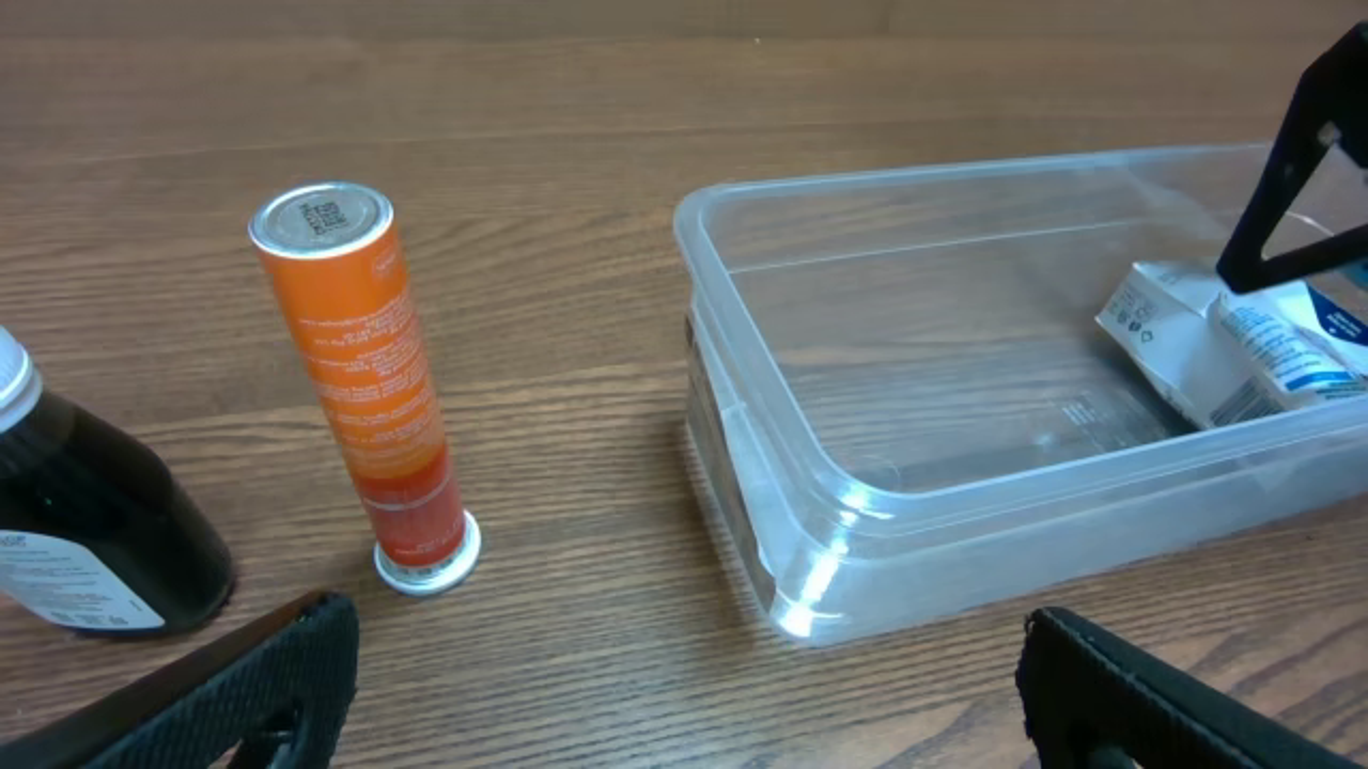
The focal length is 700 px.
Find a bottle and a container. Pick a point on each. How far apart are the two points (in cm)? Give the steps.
Bottle: at (116, 567), depth ≈ 18.0 cm
Container: at (952, 458), depth ≈ 28.9 cm
Offset across the image ≈ 26.0 cm
Depth offset = 28.9 − 18.0 = 10.9 cm
Straight-line distance = √(offset across the image² + depth offset²) = √(26.0² + 10.9²) = 28.2 cm
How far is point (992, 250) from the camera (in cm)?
30.1
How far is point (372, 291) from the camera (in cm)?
14.4
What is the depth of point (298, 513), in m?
0.24
